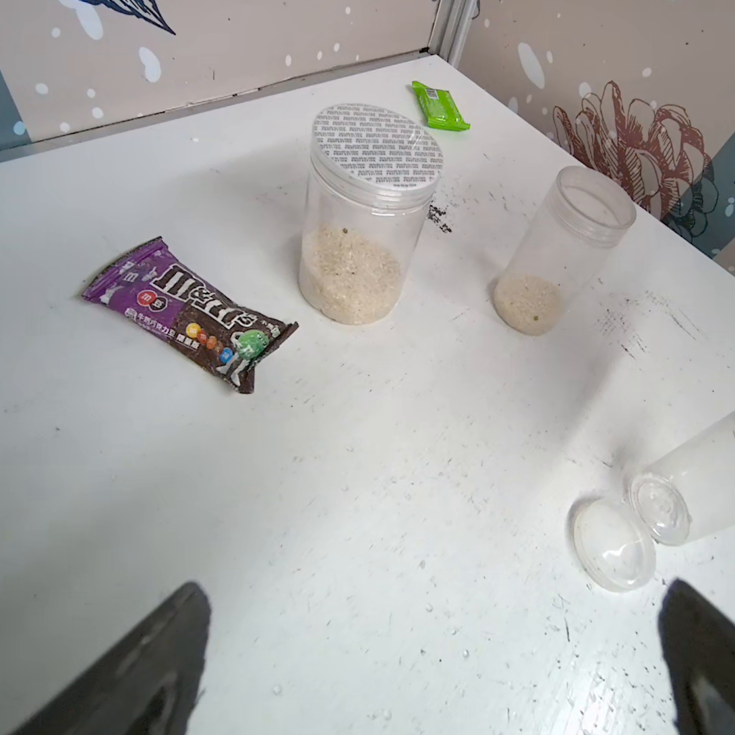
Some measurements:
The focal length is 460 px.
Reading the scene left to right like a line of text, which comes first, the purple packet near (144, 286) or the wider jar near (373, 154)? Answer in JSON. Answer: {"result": "the purple packet"}
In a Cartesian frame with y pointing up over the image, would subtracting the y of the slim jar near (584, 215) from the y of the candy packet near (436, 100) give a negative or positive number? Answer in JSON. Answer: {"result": "positive"}
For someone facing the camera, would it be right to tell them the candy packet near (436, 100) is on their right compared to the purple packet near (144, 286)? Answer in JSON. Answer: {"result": "no"}
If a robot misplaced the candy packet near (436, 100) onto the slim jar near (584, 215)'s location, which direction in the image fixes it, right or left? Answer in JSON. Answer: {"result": "left"}
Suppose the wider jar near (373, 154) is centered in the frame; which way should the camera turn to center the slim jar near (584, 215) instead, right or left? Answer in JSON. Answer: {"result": "right"}
